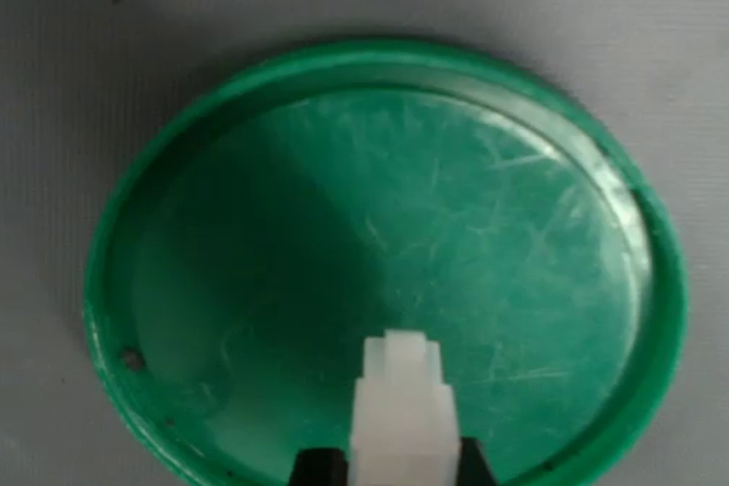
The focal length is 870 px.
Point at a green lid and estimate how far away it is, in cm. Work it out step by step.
Pixel: (463, 212)
Endpoints: (83, 283), (684, 276)
Size in the image = √((684 - 83)² + (283 - 276)²) = 601 px
True size ≈ 8.5 cm
Distance from the camera = focal length · true size / size in the image = 870 · 8.5 / 601 = 12.3 cm
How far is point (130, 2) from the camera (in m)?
0.111
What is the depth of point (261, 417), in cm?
14.1
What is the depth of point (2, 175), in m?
0.124
